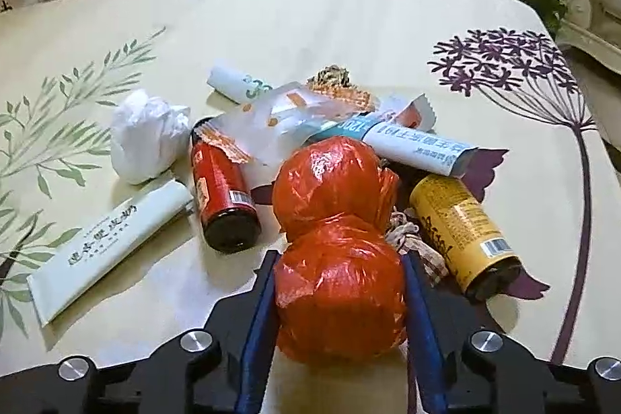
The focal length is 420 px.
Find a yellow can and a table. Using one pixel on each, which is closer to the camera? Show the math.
Yellow can: at (467, 235), depth ≈ 14.4 cm
Table: at (87, 23), depth ≈ 35.3 cm
Compare the depths: 14.4 < 35.3
Answer: yellow can
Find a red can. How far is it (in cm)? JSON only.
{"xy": [222, 192], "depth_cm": 16.0}
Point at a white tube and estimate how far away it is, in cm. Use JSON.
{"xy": [107, 246], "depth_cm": 15.2}
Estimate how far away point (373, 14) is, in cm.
32.5
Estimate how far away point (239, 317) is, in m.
0.088
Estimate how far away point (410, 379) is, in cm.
12.6
